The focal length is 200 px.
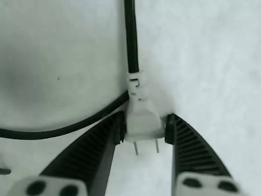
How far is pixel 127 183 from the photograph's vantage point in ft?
0.47

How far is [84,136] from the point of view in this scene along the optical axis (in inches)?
4.16

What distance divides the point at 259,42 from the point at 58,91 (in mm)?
108

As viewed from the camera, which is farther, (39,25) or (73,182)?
(39,25)

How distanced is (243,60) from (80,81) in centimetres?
8.6

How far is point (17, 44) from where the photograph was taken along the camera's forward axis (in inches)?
4.02

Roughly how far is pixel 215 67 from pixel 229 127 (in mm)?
39

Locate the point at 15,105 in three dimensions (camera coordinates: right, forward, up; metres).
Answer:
(-0.066, 0.118, -0.005)

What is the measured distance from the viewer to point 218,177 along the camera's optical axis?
0.08 metres

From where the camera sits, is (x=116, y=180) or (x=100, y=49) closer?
(x=100, y=49)

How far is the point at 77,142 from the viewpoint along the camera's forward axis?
10.2 centimetres

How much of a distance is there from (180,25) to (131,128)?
2.36 inches

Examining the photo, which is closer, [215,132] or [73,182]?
[73,182]

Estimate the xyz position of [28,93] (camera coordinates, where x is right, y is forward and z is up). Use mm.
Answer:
(-57, 114, 2)

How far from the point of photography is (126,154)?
0.431ft

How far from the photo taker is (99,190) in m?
0.09

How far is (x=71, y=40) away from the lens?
10.1 centimetres

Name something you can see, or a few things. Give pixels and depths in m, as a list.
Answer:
- white two-prong plug (143,121): 0.114 m
